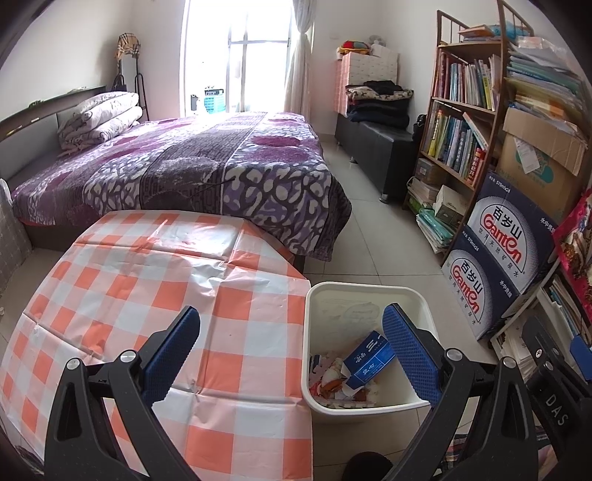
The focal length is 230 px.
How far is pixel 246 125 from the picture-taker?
105.6 cm

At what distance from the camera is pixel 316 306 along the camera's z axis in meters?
0.398

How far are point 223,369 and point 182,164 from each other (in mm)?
549

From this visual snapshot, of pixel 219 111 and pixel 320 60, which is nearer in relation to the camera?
pixel 320 60

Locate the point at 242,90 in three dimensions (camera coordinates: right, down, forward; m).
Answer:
(-0.545, -1.707, 2.049)

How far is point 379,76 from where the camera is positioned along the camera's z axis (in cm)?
146.1

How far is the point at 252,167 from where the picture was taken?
1.815 ft

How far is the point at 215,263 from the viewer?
1.292ft

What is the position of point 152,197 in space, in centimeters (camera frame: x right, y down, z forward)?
(-38.7, -13.4, 54.0)

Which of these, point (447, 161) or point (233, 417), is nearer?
point (233, 417)

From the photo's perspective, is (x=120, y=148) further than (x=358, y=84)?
No

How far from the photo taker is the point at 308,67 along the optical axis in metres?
1.784

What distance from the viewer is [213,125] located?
43.26 inches

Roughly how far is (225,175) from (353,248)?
573 mm

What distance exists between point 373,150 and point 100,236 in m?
1.404

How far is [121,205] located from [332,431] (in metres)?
0.830

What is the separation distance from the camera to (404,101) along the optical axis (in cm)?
138.1
